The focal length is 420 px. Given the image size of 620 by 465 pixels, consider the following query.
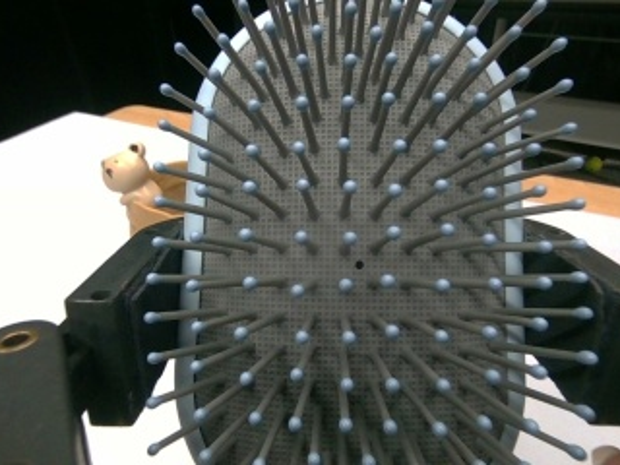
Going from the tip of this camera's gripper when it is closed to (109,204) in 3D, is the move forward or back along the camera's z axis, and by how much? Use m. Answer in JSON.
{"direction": "forward", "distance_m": 0.289}

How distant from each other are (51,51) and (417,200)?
144.0 cm

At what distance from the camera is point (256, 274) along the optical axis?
0.083 meters

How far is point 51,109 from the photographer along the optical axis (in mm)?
1239

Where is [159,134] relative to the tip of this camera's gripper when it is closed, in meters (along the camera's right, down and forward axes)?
(-0.202, -0.132, 0.429)

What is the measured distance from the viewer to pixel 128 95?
1433 millimetres

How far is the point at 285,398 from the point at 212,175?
0.151 ft

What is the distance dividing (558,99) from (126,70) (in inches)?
58.30

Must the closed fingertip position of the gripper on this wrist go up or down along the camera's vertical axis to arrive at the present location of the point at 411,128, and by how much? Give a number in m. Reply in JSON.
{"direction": "up", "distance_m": 0.027}

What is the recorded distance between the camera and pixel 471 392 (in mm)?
77

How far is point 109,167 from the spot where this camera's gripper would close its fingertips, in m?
0.183

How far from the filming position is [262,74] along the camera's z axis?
0.083 metres

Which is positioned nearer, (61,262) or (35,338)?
(35,338)

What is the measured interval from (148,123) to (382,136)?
0.570 meters

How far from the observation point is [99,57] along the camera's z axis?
1.315 meters

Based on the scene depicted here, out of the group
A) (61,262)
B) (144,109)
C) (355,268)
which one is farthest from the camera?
(144,109)

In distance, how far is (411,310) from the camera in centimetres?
8.0

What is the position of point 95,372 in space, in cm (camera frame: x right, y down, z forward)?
(-3.3, 2.2, 6.5)

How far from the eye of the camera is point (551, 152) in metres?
1.792

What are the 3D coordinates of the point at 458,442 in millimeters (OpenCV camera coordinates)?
(26, 36, 72)

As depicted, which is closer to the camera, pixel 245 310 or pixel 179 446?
pixel 245 310

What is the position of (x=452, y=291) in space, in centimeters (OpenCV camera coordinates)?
(2.7, 1.1, 8.1)

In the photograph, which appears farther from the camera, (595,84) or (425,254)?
(595,84)

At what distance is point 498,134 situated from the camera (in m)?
0.081

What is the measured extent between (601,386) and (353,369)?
0.041m

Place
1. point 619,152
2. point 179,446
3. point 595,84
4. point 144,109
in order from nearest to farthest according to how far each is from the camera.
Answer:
point 179,446 < point 144,109 < point 595,84 < point 619,152

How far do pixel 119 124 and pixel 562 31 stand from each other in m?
1.426
